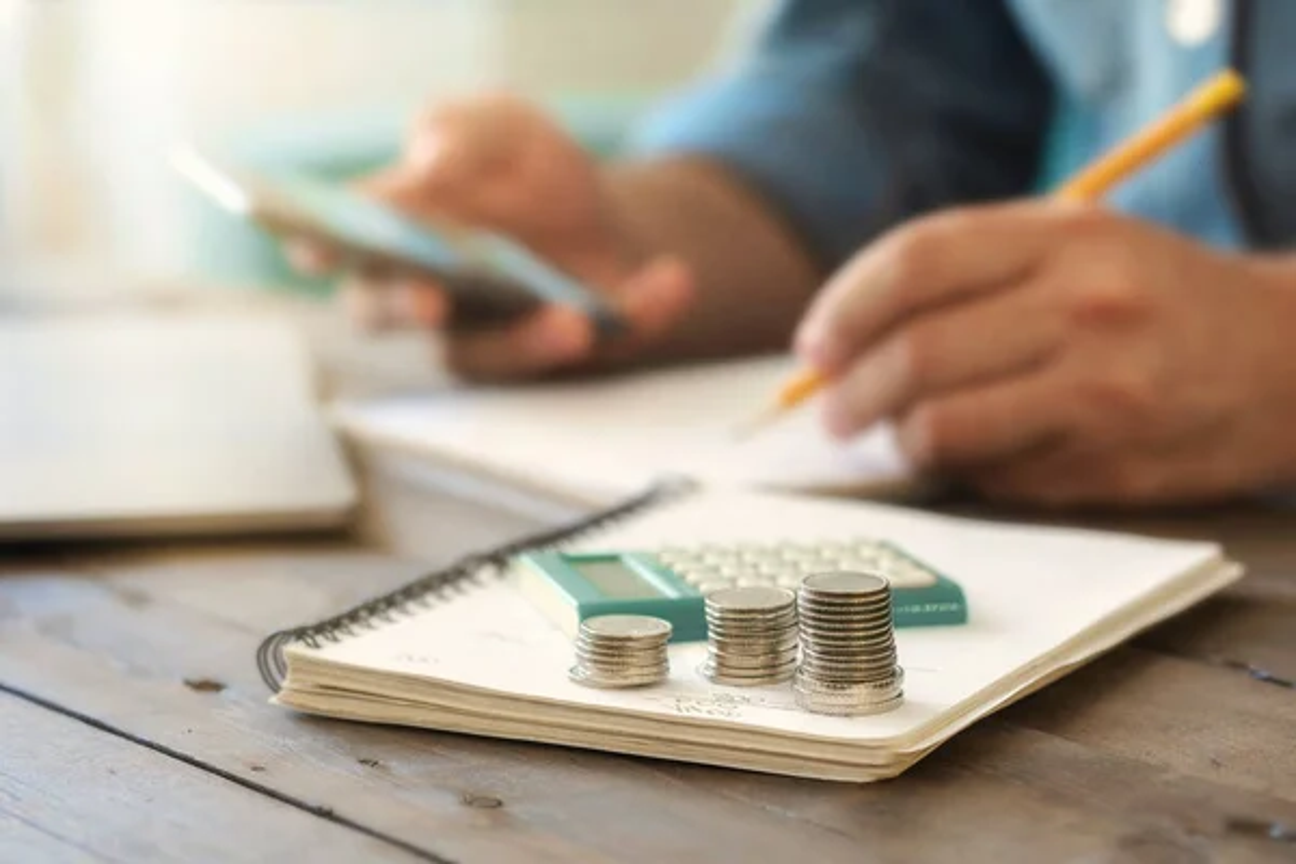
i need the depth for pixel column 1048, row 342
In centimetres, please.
It's about 81.1 cm away.

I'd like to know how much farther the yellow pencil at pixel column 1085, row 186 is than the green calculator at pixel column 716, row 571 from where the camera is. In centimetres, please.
Around 22.7 cm deeper.

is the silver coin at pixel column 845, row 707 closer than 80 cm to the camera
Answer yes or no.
yes

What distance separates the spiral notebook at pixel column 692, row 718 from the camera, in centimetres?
It's roughly 58.1 cm from the lens.

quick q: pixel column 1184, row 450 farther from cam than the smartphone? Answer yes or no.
no

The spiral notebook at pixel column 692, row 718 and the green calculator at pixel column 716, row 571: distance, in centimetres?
I'd say 7.5 cm.

